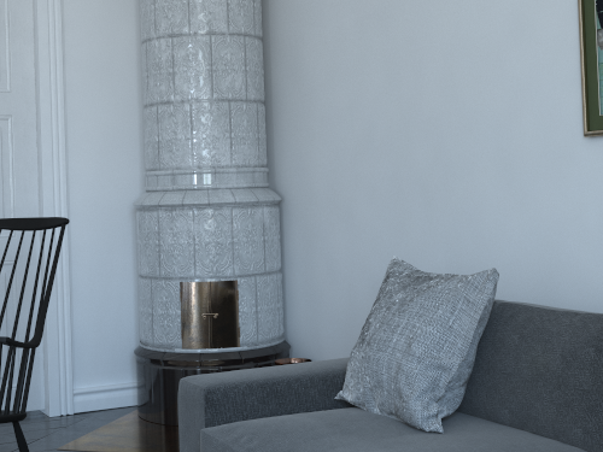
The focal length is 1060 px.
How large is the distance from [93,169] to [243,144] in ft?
2.75

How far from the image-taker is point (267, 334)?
506 cm

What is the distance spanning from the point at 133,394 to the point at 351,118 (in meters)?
1.87

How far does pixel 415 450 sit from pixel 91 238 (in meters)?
2.86

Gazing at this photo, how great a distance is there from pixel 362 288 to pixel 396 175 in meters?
0.57

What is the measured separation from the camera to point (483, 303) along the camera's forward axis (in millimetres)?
3142

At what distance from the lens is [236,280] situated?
195 inches

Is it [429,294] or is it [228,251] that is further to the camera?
[228,251]

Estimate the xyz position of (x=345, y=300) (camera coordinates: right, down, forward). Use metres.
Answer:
(0.19, 0.33, 4.78)

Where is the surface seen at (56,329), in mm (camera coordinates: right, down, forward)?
(-1211, 512, 5212)

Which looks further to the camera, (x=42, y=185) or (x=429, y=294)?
(x=42, y=185)

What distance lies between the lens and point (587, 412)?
288cm

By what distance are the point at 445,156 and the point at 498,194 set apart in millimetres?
336

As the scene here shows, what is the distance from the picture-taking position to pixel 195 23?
492 cm

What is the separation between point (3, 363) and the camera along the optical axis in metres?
5.17

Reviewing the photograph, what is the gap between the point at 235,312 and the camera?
16.2 ft

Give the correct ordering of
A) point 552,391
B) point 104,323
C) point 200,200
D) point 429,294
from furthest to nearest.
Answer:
point 104,323, point 200,200, point 429,294, point 552,391

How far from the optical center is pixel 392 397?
125 inches

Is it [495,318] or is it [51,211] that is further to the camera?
[51,211]

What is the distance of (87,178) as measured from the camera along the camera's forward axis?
5.30m

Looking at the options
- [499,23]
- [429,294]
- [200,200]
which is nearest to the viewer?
[429,294]

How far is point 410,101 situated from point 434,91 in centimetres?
16

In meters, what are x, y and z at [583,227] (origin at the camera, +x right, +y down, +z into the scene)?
(0.90, 0.00, 3.47)
